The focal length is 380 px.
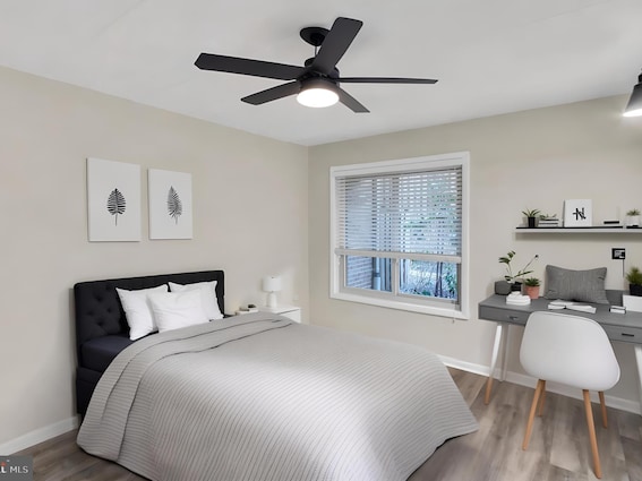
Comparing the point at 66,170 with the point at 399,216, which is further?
the point at 399,216

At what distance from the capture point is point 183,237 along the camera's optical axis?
3.53 meters

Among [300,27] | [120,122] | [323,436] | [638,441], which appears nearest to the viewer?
[323,436]

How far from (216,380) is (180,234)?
5.96ft

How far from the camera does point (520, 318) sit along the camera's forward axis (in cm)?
294

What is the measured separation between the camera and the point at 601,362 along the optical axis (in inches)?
87.8

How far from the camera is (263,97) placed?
7.38 ft

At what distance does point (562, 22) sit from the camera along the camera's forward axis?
198 cm

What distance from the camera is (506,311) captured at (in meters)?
3.01

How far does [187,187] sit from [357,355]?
7.24 ft

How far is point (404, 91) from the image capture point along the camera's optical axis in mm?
2960

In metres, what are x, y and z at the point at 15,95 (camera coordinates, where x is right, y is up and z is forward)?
(-2.02, 0.96, 2.52)

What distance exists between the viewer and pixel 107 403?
2338mm

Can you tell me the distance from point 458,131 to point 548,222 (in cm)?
122

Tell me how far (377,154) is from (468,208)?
122cm

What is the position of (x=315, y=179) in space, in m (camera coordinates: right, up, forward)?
(-0.07, 0.79, 4.94)

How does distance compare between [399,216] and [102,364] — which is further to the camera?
[399,216]

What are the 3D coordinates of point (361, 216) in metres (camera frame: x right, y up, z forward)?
(0.49, 0.29, 4.67)

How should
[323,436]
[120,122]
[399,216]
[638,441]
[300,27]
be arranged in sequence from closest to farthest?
[323,436] → [300,27] → [638,441] → [120,122] → [399,216]

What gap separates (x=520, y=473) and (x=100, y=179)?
343cm

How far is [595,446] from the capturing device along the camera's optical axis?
2.23 metres

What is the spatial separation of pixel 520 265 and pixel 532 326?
120 centimetres

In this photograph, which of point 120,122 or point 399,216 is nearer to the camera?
point 120,122
